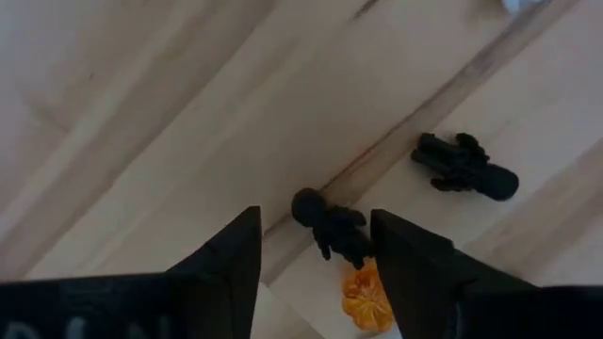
So how far away from us is pixel (311,155) in this picture, in inches? Format: JSON
Answer: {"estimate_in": 4.3}
Distance of the black trinket near (329,226) from the lens, in inches? Format: JSON
Answer: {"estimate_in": 4.2}
Estimate how far from the lens pixel (561,101) is. Report lengths in inches. Format: JSON
Answer: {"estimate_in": 4.1}
Compute the norm of the vector from pixel (83,145) to pixel (122,67). Report lengths in inches. Format: JSON
Answer: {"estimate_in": 1.3}
How much distance separates the camera from pixel (83,145), in inches? Format: JSON
Answer: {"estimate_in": 4.4}
Tell me how far it is between the black trinket near (329,226) and pixel (561,101). Report lengths in inches. Format: JSON
Answer: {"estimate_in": 3.6}
Tell me the distance between pixel (281,37) and pixel (582,41). Report lengths in inches. Format: JSON
Answer: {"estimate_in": 3.9}
